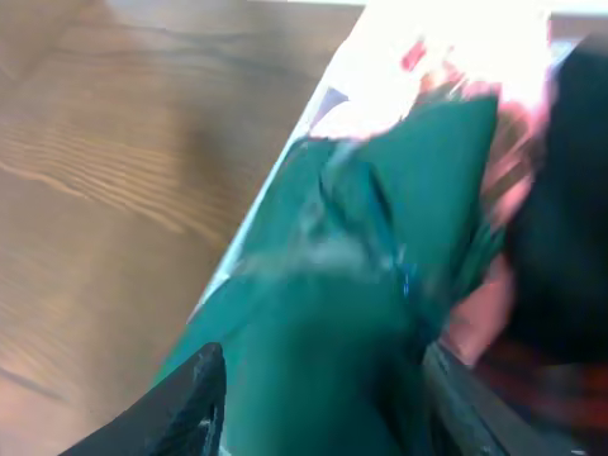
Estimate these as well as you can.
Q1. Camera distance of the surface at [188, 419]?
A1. 65 mm from the camera.

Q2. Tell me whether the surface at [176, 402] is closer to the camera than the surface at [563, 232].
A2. yes

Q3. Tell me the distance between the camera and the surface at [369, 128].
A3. I'd say 222 mm.

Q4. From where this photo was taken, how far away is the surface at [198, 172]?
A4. 457 mm.

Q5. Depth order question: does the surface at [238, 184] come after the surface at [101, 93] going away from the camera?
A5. no

